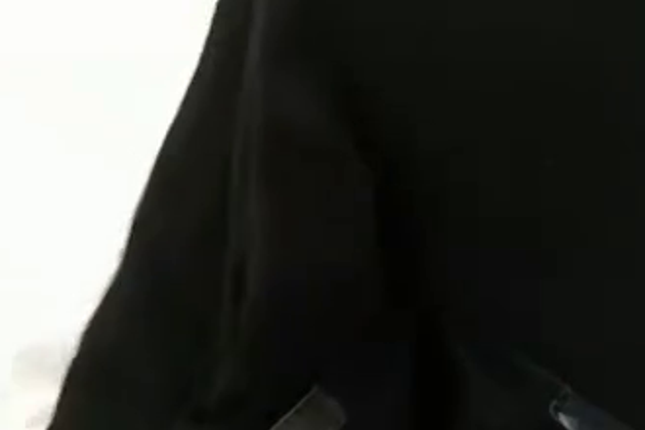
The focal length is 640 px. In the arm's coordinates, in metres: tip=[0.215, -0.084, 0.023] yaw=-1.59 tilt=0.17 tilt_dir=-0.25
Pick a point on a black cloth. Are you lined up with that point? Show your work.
Black cloth: pixel (577, 126)
Where the gripper would land: (404, 303)
Offset right in the image ≈ 0.034 m
Offset up in the image ≈ 0.037 m
Image right, in the arm's axes = (cos(yaw), sin(yaw)) = (cos(-1.59), sin(-1.59)) = (-0.019, -1.000)
Image up, in the arm's axes = (-sin(yaw), cos(yaw)) = (1.000, -0.019)
Move = offset right × image right + offset up × image up = 0.034 × (-0.019, -1.000) + 0.037 × (1.000, -0.019) = (0.036, -0.035) m
Goal = tip + move = (0.215, -0.084) + (0.036, -0.035) = (0.251, -0.119) m
Length of the move = √(0.036² + (-0.035)²) = 0.050 m
Lined up (within 0.02 m)? 0.050 ≥ 0.02, so no
